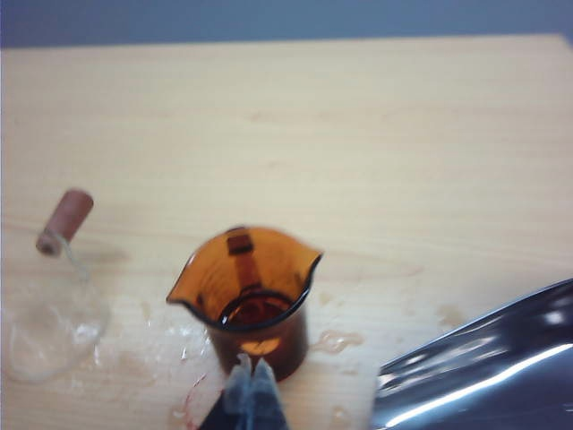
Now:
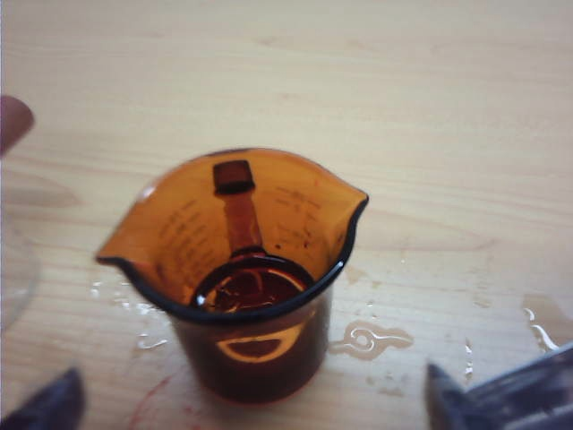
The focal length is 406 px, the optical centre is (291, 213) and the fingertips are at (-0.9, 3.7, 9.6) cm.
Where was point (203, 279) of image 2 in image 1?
[225, 306]
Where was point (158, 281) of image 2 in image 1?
[200, 310]
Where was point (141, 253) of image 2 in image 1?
[190, 294]
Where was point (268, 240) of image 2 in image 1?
[264, 280]
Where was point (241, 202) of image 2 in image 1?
[245, 258]
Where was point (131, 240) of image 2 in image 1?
[184, 287]
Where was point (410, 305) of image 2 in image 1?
[363, 317]
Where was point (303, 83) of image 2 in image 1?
[284, 153]
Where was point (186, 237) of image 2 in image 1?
[214, 282]
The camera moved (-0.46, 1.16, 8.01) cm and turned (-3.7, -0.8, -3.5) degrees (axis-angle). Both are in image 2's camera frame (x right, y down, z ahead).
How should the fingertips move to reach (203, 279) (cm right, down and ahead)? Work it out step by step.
Same point in image 1: (225, 306)
Lens distortion: small
Without the rotation = (225, 306) rotated by (3.7, 0.8, 3.5) degrees = (227, 275)
Disparity in x = 227 - 203 = 24 px
Pixels from centre = 227 - 291 = -64 px
Depth = (focal length · move right - pixels from centre · move ahead) / disparity = (406 · (-0.46) - (-64) · 8.01) / 24 = (-186.76 - (-512.64)) / 24 = 325.88 / 24 = 13.6 cm
Right of the camera = (x - centre x) · depth / focal length = (203 - 291) · 13.6 / 406 = -2.9 cm
Down from the camera = (y - centre y) · depth / focal length = (279 - 213) · 13.6 / 406 = 2.2 cm
Offset = (right, down, depth) - fingertips = (-2.9, 2.2, 13.6) - (-0.9, 3.7, 9.6) = (-2.0, -1.5, 4.0) cm
Between the fingers? no
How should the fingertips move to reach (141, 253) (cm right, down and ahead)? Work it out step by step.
Same point in image 1: (190, 294)
Lens distortion: small
Without the rotation = (190, 294) rotated by (3.7, 0.8, 3.5) degrees = (193, 261)
Disparity in x = 193 - 141 = 52 px
Pixels from centre = 193 - 291 = -98 px
Depth = (focal length · move right - pixels from centre · move ahead) / disparity = (406 · (-0.46) - (-98) · 8.01) / 52 = (-186.76 - (-784.98)) / 52 = 598.22 / 52 = 11.5 cm
Right of the camera = (x - centre x) · depth / focal length = (141 - 291) · 11.5 / 406 = -4.2 cm
Down from the camera = (y - centre y) · depth / focal length = (253 - 213) · 11.5 / 406 = 1.1 cm
Offset = (right, down, depth) - fingertips = (-4.2, 1.1, 11.5) - (-0.9, 3.7, 9.6) = (-3.3, -2.6, 1.9) cm
Between the fingers? no
